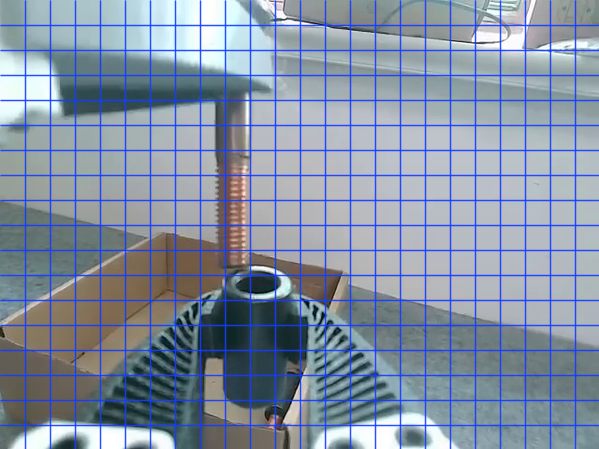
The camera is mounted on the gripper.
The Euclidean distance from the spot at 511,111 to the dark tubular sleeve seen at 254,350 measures 0.370m.
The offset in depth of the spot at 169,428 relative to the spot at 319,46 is -0.327m.
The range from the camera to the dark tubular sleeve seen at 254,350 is 0.109m.
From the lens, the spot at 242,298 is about 0.105m away.
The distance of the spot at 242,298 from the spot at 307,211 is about 0.372m.
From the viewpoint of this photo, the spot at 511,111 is 0.387m away.
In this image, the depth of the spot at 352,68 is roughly 0.418m.
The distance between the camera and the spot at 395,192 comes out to 0.441m.
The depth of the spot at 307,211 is 0.475m.
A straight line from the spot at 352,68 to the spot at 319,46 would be 0.039m long.
